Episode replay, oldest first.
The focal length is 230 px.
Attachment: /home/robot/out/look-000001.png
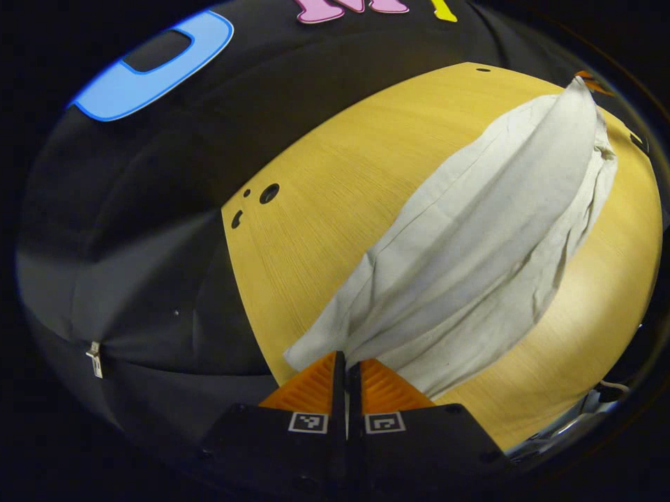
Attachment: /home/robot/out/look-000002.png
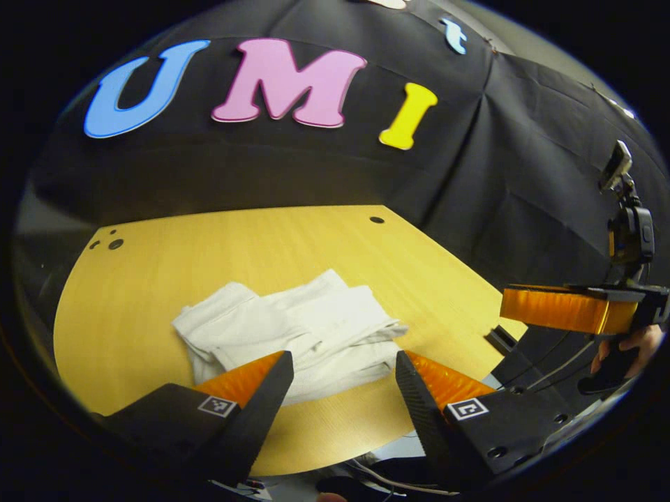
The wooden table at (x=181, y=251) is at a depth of 44.9 centimeters.
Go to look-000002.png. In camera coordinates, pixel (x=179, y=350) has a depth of 25.2 centimeters.
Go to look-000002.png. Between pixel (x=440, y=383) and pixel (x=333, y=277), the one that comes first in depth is pixel (x=440, y=383).
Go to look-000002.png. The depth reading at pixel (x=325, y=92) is 42.5 centimeters.
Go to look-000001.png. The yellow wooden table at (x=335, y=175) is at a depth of 36.3 centimeters.
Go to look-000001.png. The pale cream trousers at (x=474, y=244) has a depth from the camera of 18.1 centimeters.
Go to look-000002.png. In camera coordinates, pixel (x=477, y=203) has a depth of 87.2 centimeters.
